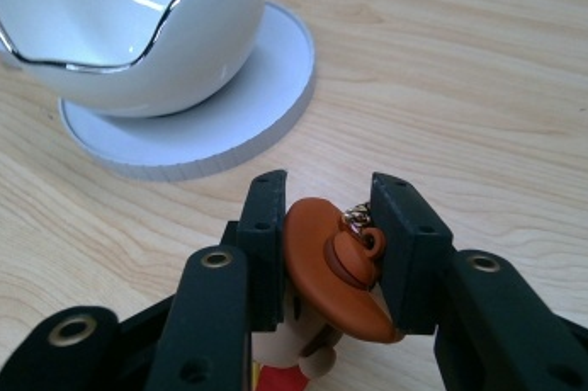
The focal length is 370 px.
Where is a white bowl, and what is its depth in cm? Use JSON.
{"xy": [155, 56], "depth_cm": 15.7}
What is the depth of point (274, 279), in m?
0.078
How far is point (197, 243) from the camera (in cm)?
18.8
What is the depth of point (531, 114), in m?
0.215
